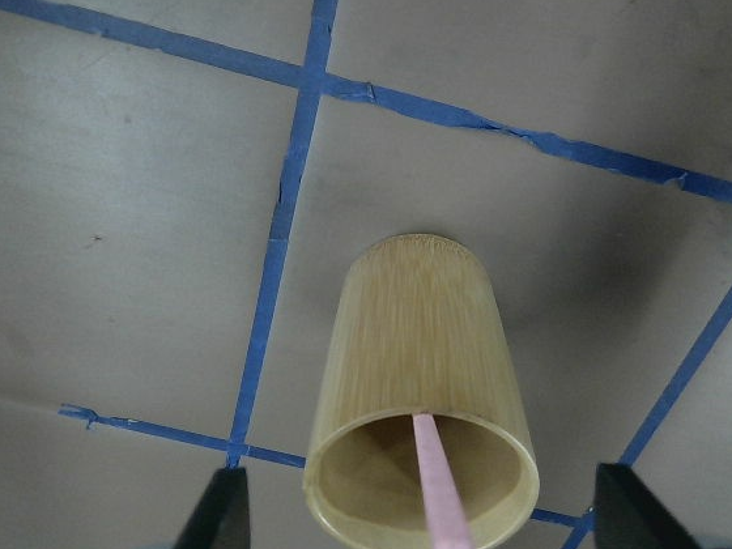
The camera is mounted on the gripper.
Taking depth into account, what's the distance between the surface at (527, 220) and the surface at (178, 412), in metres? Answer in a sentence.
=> It's about 0.240 metres.
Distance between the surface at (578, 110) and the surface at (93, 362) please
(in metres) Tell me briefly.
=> About 0.302 metres, straight-line.
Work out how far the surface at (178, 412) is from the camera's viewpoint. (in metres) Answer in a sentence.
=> I'd estimate 0.379 metres.
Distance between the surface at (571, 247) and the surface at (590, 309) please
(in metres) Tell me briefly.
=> Looks like 0.040 metres.
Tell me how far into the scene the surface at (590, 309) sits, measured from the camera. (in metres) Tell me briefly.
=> 0.321 metres or so.
